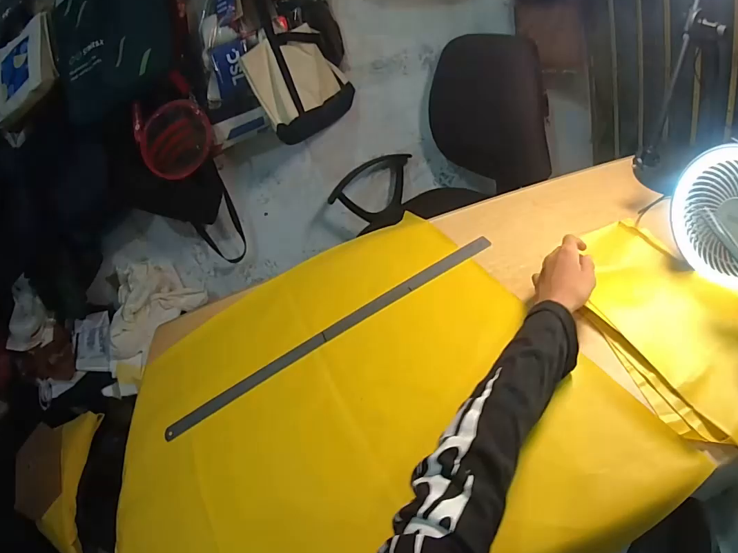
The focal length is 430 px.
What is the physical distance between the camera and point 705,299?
0.401 m

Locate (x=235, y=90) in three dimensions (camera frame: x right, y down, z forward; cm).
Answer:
(-39.2, -49.3, 104.4)

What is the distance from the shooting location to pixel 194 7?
0.934 metres

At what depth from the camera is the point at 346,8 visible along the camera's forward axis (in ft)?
3.427

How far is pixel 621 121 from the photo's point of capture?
106.1 cm

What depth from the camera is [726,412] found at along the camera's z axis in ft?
1.006

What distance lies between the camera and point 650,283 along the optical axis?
0.463 m

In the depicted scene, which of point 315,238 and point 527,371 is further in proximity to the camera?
point 315,238

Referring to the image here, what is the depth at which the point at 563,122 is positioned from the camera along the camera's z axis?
1.199 meters

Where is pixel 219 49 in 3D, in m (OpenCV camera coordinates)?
(-0.445, -0.594, 0.988)

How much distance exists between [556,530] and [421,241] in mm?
505

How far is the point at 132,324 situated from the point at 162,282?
0.662ft

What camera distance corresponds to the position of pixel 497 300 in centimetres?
56.9

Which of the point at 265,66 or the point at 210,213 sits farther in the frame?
the point at 210,213

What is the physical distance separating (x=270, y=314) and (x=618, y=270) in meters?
0.558

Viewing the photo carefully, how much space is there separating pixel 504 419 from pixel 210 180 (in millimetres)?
1219

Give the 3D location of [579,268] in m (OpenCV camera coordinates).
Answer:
(0.244, -0.009, 0.452)

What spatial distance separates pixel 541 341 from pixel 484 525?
0.191 metres

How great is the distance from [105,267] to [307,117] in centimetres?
103.4

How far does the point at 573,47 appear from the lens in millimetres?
1013

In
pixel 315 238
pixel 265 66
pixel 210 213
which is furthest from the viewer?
pixel 315 238

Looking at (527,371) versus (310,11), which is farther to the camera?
(310,11)

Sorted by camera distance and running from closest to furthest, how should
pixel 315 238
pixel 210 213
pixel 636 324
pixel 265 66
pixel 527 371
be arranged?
pixel 527 371, pixel 636 324, pixel 265 66, pixel 210 213, pixel 315 238
